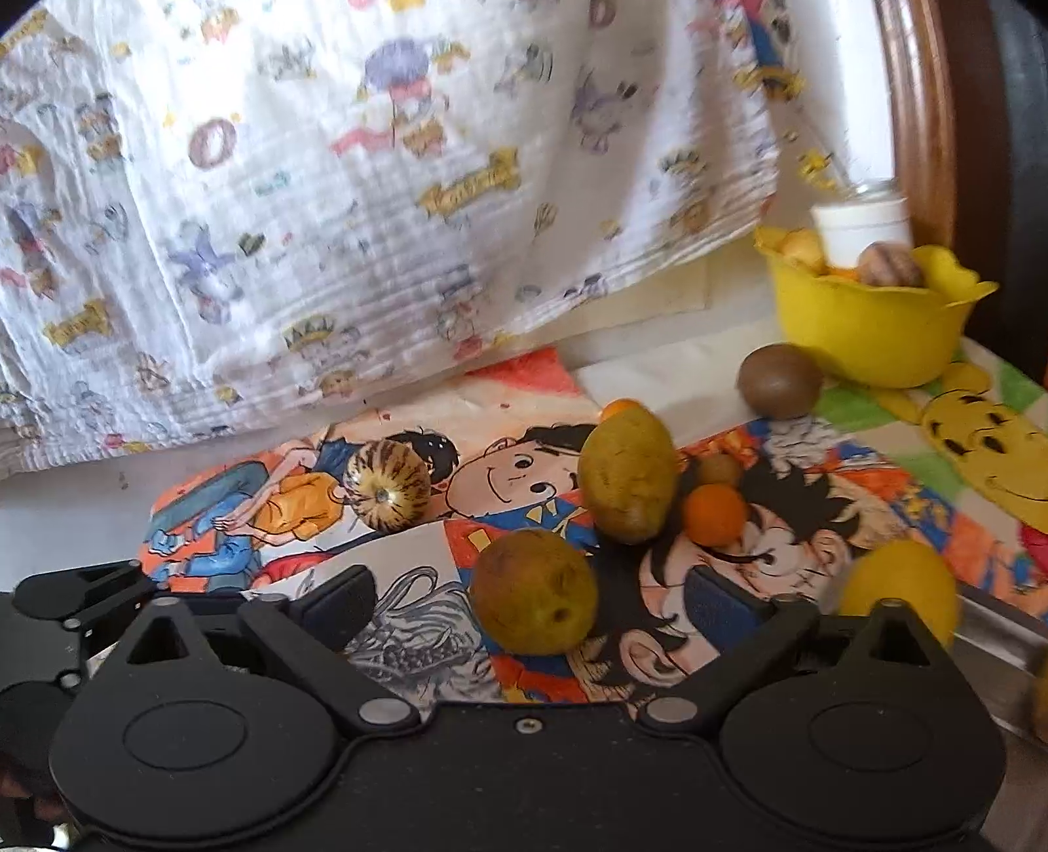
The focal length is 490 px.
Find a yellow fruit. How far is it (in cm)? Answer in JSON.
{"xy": [532, 587], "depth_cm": 17.5}
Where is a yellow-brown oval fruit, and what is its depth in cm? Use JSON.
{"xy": [627, 463], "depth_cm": 23.0}
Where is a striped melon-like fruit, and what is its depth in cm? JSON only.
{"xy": [387, 477], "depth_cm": 25.6}
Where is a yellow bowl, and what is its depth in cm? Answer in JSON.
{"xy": [868, 335], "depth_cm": 27.8}
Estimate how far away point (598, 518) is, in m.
0.239
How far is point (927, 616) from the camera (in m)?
0.128
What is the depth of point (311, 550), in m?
0.273
